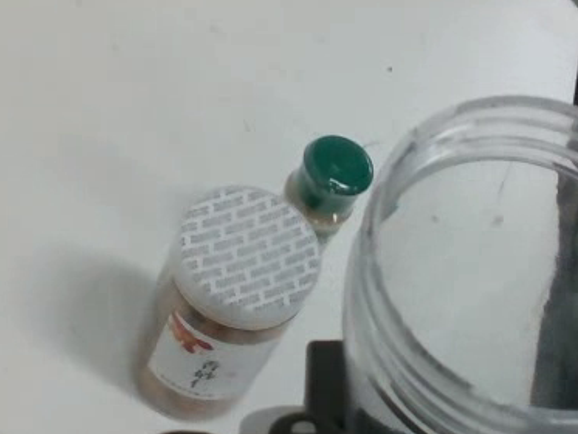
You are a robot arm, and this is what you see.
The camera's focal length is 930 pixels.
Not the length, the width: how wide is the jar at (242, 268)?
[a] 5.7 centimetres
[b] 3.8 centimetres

a

